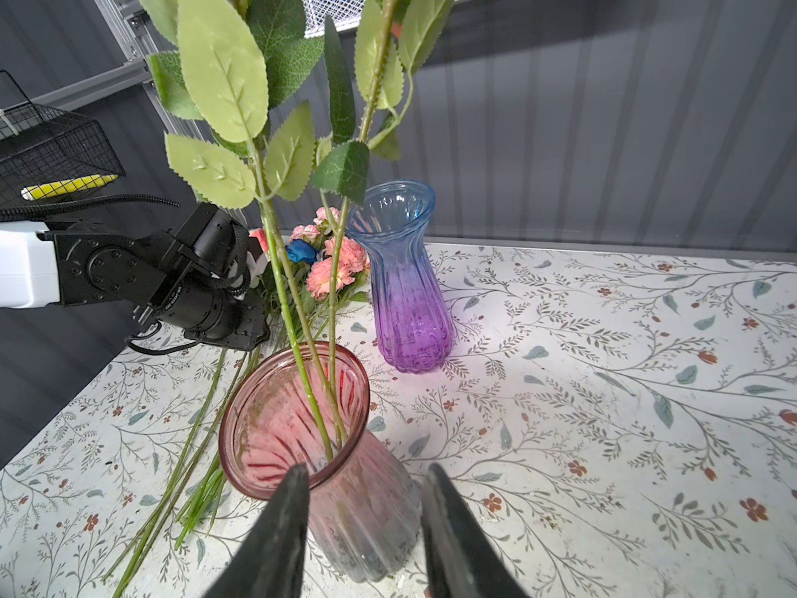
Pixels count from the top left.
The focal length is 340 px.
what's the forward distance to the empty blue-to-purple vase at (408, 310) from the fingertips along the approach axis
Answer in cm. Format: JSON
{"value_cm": 27.2}

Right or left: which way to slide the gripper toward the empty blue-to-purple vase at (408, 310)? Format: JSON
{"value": "right"}

